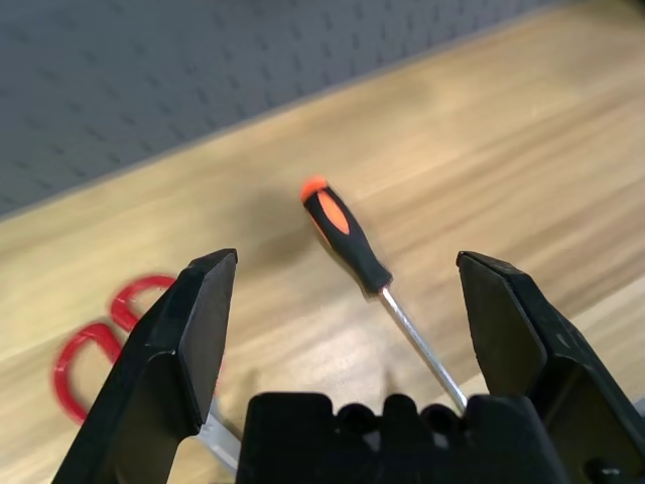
Q: If you measured straight from the spot at pixel (620,222) to the spot at pixel (421,74) with a ruler, what would you get?
A: around 0.185 metres
Q: The spot at pixel (60,272) further away than the spot at pixel (158,380)?
A: yes
Q: Where along the depth axis is the screwdriver @ (348,237), counting from the camera?
A: around 0.250 metres
Q: Depth to the red-handled scissors @ (96,348), please.
A: around 0.236 metres
Q: Can you tell how far the spot at pixel (555,212) is from the camera?
A: around 0.269 metres
Q: Which one is more distant from the lens: the spot at pixel (620,222) or the spot at pixel (50,73)?
A: the spot at pixel (620,222)
Q: Which one is closer up, the spot at pixel (582,189) or the spot at pixel (421,74)?
A: the spot at pixel (582,189)
Q: Between the red-handled scissors @ (96,348) and the screwdriver @ (348,237), how far is it?
A: around 0.166 metres
